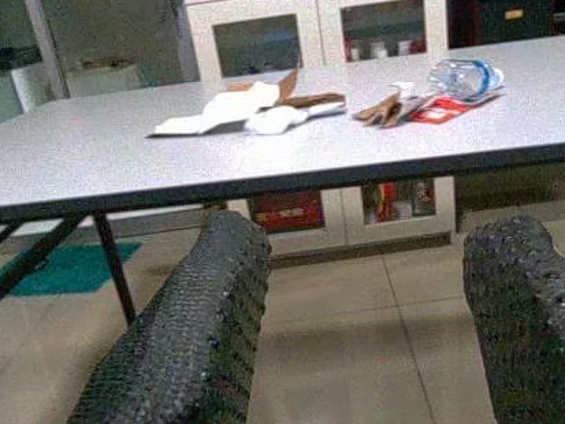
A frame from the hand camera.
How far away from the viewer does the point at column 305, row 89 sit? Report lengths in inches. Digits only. 36.0
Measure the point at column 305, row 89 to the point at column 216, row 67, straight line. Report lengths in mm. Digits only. 669
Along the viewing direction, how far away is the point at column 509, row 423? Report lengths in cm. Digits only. 8.2
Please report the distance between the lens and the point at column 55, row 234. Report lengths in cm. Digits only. 111.3
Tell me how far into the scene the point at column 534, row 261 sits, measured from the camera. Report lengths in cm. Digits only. 7.8
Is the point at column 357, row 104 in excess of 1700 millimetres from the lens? No
